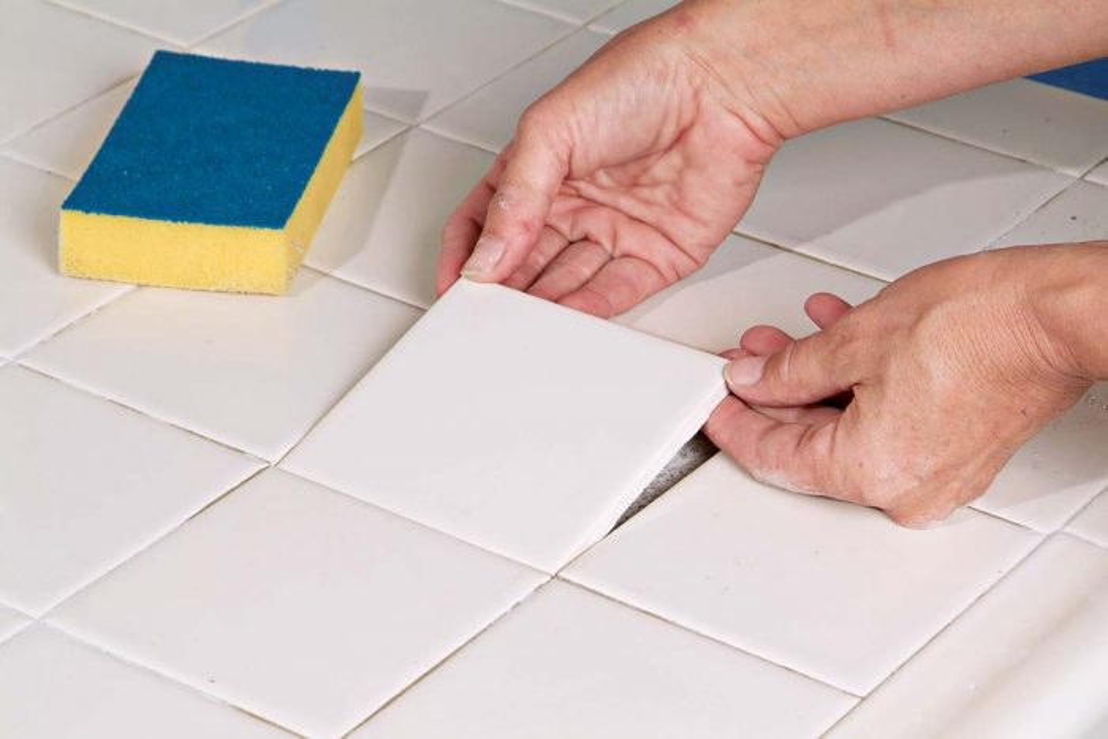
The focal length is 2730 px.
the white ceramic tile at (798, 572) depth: 84.1 centimeters
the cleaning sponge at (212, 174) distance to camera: 95.1 centimeters
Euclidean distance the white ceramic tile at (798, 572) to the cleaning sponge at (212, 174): 25.8 centimeters
